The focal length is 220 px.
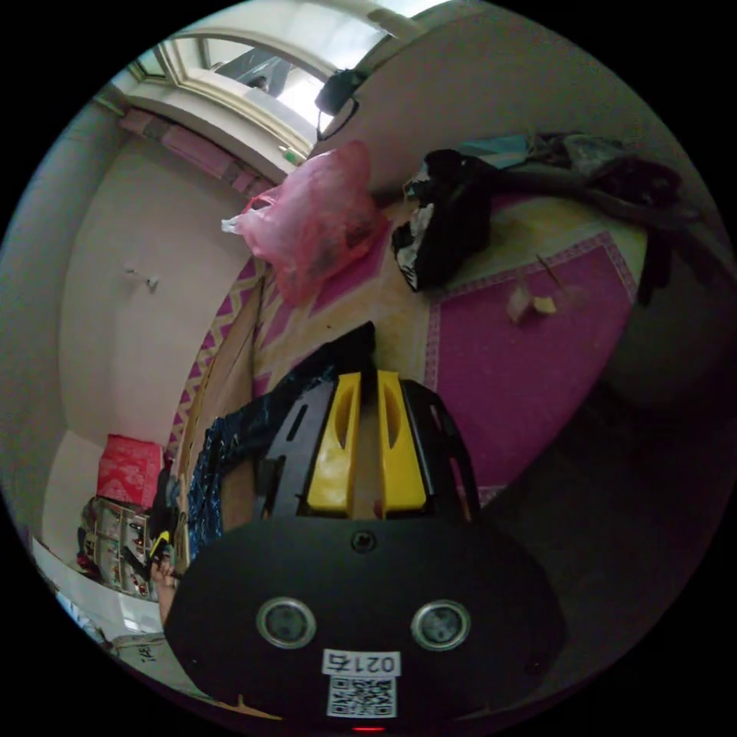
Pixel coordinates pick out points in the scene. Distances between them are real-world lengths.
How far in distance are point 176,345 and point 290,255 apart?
8.321 feet

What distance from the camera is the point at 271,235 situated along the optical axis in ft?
1.597

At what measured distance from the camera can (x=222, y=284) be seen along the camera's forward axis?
188.0cm

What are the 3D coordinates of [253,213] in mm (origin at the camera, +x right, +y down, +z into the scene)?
(-327, -458, 460)

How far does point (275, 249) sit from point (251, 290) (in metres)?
1.885

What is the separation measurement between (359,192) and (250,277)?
6.730ft

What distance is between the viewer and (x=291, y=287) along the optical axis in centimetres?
60.2

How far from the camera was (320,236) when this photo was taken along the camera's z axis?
462 millimetres

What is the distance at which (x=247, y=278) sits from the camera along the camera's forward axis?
194.5 cm

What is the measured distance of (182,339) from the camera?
77.59 inches

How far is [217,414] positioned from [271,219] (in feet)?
3.037

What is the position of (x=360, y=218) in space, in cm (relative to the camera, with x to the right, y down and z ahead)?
(-2.3, -37.9, 44.5)

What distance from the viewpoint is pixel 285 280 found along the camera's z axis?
1.957 feet

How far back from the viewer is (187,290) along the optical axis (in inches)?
68.59

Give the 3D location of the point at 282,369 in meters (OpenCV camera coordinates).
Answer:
(-0.234, -0.018, 0.553)

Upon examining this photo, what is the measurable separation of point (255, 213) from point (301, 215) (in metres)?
0.166

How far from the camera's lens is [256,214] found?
0.461 metres

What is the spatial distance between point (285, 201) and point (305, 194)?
61 mm
